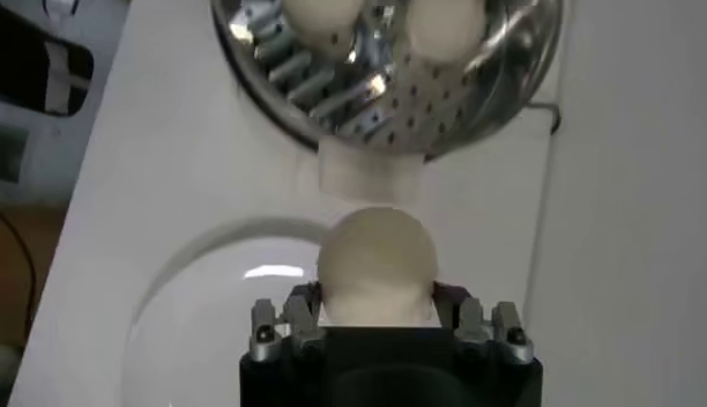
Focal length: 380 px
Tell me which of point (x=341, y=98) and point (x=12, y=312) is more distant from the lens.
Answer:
Point (x=12, y=312).
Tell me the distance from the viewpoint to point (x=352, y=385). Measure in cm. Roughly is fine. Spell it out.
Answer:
Twelve centimetres.
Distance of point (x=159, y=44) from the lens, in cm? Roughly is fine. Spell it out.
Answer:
Forty-four centimetres.
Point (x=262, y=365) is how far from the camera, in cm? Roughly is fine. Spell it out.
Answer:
Fourteen centimetres.
